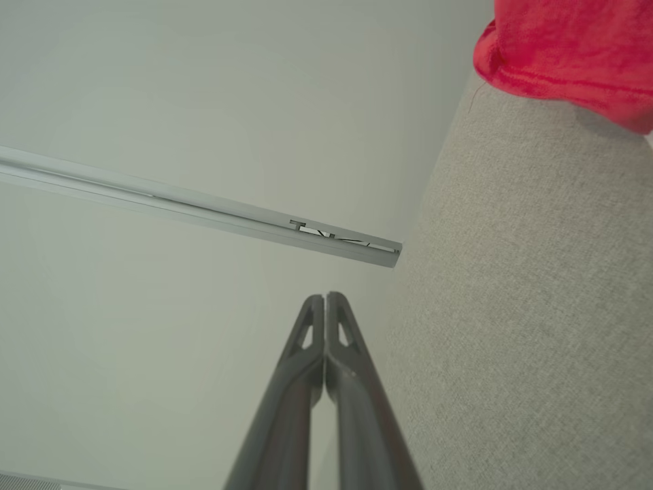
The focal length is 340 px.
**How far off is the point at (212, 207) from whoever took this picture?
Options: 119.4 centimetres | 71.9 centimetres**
71.9 centimetres

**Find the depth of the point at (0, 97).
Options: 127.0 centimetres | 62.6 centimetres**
62.6 centimetres

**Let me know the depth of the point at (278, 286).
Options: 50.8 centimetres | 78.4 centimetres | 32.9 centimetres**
78.4 centimetres

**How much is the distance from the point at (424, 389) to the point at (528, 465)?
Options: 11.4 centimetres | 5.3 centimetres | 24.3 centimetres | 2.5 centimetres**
11.4 centimetres

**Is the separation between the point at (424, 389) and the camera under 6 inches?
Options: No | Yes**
No

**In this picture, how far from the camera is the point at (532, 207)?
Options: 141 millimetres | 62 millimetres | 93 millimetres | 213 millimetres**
213 millimetres

